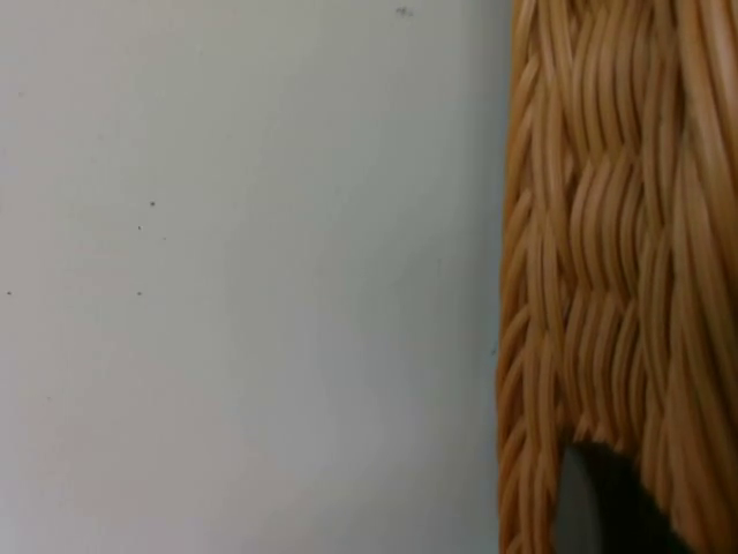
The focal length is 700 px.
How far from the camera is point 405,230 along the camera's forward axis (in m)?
0.224

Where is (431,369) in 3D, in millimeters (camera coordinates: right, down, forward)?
(19, 26, 233)

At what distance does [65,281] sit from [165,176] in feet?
0.115

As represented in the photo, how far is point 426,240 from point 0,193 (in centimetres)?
12.3

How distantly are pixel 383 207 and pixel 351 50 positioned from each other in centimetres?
4.7

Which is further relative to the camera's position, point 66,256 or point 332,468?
point 332,468

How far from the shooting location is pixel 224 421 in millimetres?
192

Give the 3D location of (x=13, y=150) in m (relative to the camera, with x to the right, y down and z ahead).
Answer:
(-0.079, -0.031, 0.157)

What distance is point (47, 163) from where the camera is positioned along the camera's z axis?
0.531 ft

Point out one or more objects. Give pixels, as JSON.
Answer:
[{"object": "woven wall", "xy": [611, 255]}]

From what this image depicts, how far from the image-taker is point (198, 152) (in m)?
0.183

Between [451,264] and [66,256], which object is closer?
[66,256]

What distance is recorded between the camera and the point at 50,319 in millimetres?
164

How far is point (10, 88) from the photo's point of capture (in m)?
0.156

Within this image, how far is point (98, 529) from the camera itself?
17.4cm

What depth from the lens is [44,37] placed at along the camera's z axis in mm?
160

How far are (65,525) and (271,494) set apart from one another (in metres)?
0.055

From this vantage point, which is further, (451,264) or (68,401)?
(451,264)
